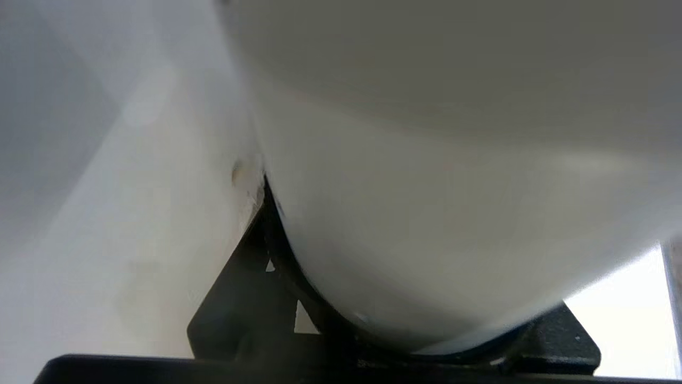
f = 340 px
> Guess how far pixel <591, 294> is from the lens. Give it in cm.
23.4 cm
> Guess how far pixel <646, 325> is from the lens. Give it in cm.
22.5 cm
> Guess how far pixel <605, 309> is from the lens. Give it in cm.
22.9 cm
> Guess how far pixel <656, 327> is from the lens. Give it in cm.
22.5 cm
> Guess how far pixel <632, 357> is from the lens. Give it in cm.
21.9 cm
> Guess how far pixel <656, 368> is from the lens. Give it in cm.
21.7 cm
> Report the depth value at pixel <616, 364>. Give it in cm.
21.8 cm
